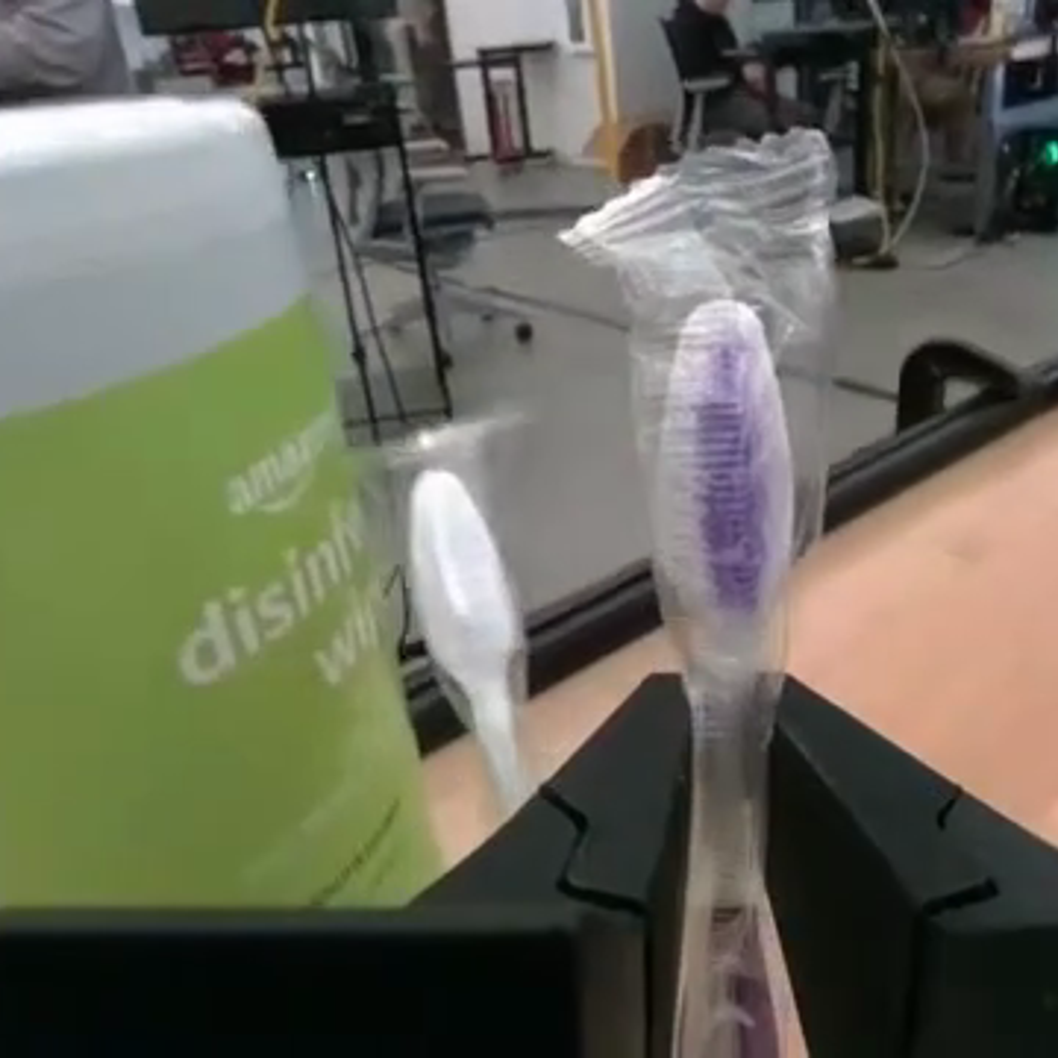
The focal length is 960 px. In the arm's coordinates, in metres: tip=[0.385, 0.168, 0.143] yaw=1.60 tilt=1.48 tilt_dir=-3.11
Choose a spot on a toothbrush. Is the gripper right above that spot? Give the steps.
Toothbrush: pixel (471, 630)
Spot straight below the gripper: (712, 704)
Gap right in the picture ≈ -0.032 m
Gap up in the picture ≈ 0.028 m
Picture right, in the arm's axes = (cos(yaw), sin(yaw)) = (cos(1.60), sin(1.60)) = (-0.029, 1.000)
Picture up, in the arm's axes = (-sin(yaw), cos(yaw)) = (-1.000, -0.029)
Move = gap right × picture right + gap up × picture up = -0.032 × (-0.029, 1.000) + 0.028 × (-1.000, -0.029) = (-0.027, -0.033) m
Target = tip + move = (0.385, 0.168) + (-0.027, -0.033) = (0.358, 0.135) m
Distance to move = √((-0.027)² + (-0.033)²) = 0.043 m
Lined up (within 0.02 m)? 0.043 ≥ 0.02, so no
